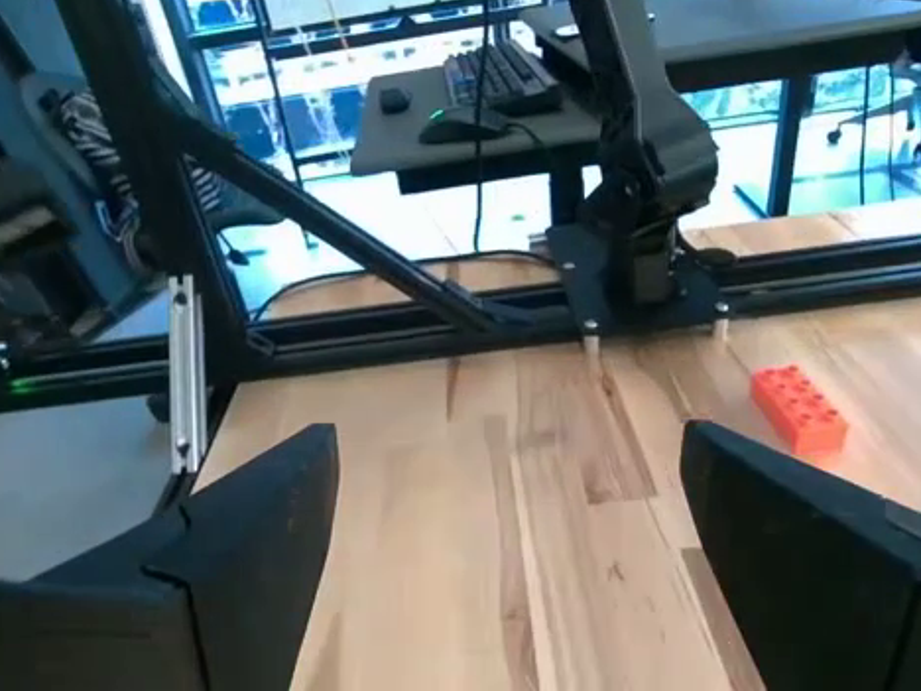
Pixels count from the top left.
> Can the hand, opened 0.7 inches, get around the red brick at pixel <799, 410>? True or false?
false
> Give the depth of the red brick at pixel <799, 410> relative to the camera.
approximately 41.0 centimeters
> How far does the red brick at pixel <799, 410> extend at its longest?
approximately 7.6 centimeters
